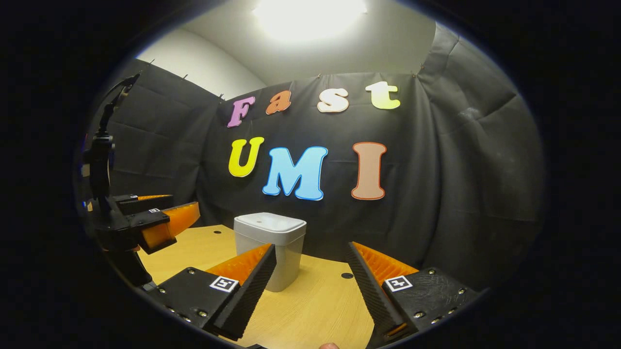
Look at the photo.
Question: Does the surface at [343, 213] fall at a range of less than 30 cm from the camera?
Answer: no

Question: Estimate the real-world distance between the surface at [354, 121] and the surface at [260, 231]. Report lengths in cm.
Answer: 70.6 cm

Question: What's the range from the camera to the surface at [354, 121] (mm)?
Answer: 728 mm

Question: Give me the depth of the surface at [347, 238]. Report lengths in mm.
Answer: 684 mm

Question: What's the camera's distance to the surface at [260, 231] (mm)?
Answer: 386 mm

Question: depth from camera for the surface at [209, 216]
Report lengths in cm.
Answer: 105.1 cm

